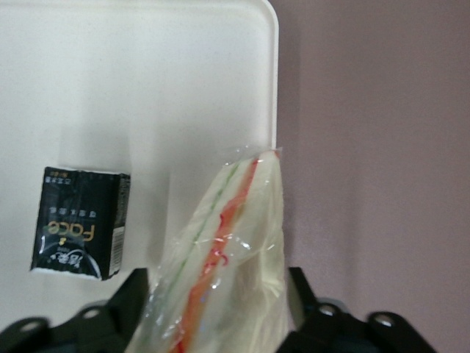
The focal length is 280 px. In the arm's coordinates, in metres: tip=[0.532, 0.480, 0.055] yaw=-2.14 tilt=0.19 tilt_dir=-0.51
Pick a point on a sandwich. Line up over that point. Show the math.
Sandwich: at (220, 249)
Where the gripper would land: (220, 274)
Offset right in the picture ≈ 0.001 m
Offset up in the picture ≈ 0.014 m
Picture right, in the arm's axes = (cos(yaw), sin(yaw)) = (cos(-2.14), sin(-2.14)) = (-0.539, -0.842)
Picture up, in the arm's axes = (-sin(yaw), cos(yaw)) = (0.842, -0.539)
Move = offset right × picture right + offset up × picture up = 0.001 × (-0.539, -0.842) + 0.014 × (0.842, -0.539) = (0.011, -0.008) m
New position = tip + move = (0.532, 0.480) + (0.011, -0.008) = (0.543, 0.472) m
Distance to move = √(0.011² + (-0.008)²) = 0.014 m
Lined up before the move (within 0.02 m)? 0.014 < 0.02, so yes
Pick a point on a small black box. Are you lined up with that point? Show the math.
Small black box: at (80, 223)
Where the gripper would land: (220, 274)
Offset right in the picture ≈ -0.097 m
Offset up in the picture ≈ 0.026 m
Picture right, in the arm's axes = (cos(yaw), sin(yaw)) = (cos(-2.14), sin(-2.14)) = (-0.539, -0.842)
Picture up, in the arm's axes = (-sin(yaw), cos(yaw)) = (0.842, -0.539)
Move = offset right × picture right + offset up × picture up = -0.097 × (-0.539, -0.842) + 0.026 × (0.842, -0.539) = (0.074, 0.068) m
New position = tip + move = (0.532, 0.480) + (0.074, 0.068) = (0.606, 0.548) m
Distance to move = √(0.074² + 0.068²) = 0.100 m
Lined up (within 0.02 m)? 0.100 ≥ 0.02, so no
